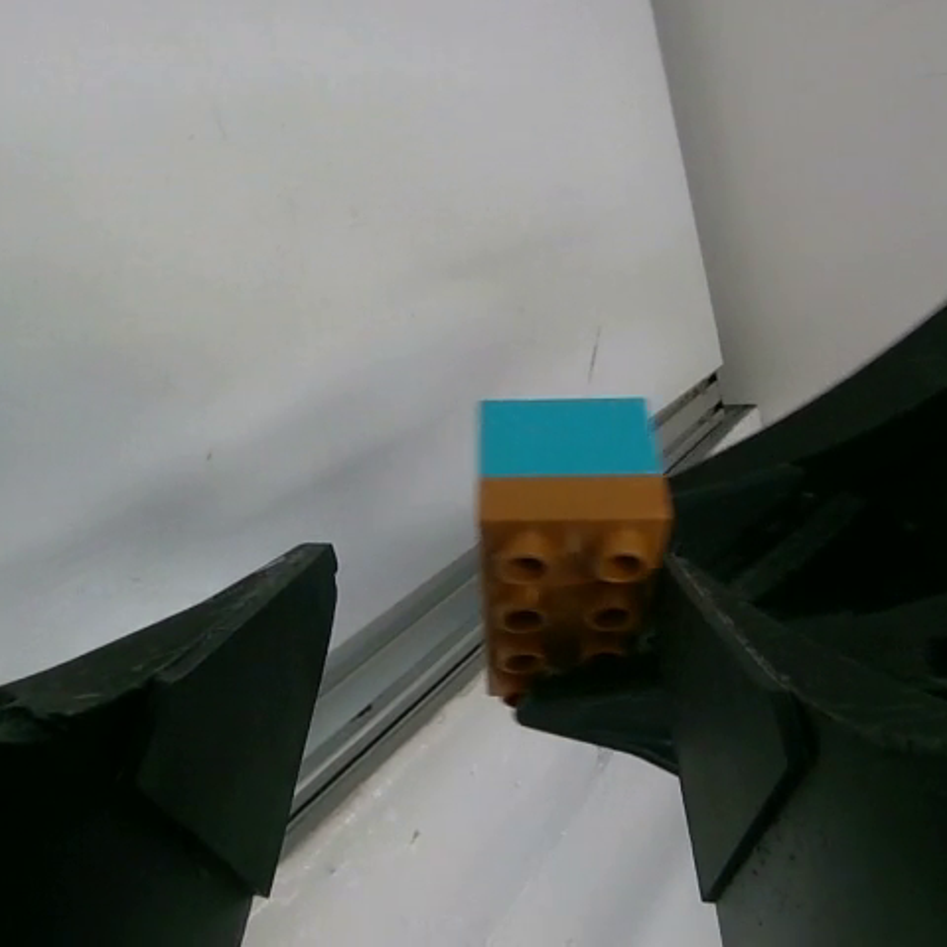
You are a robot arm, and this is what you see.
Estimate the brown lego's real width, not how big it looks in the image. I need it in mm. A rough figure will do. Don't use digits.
thirty millimetres
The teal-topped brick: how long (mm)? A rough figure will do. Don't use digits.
thirty-one millimetres
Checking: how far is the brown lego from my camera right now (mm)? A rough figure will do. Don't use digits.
one hundred thirty millimetres
